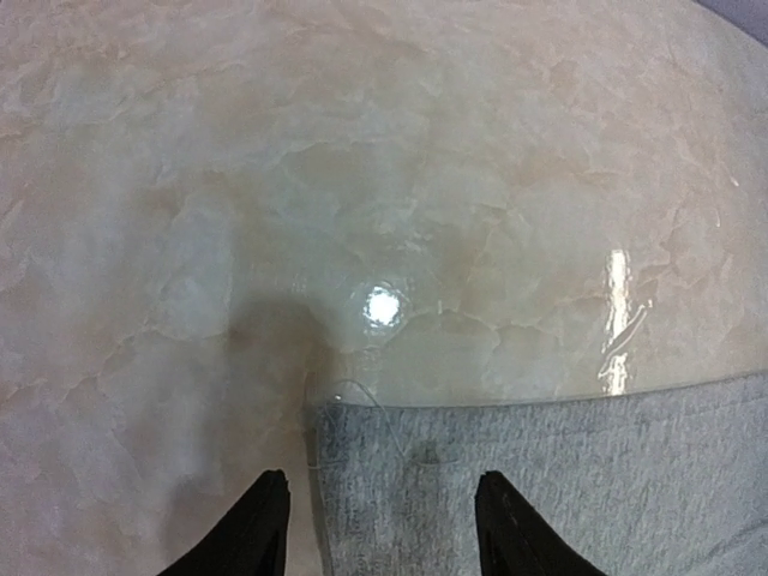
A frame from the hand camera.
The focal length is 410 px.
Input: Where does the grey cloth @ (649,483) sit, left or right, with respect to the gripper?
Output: right
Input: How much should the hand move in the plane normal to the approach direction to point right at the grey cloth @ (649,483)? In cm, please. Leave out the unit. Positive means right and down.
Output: 12.2, 5.6
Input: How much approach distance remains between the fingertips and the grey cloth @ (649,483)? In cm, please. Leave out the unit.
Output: 3.0
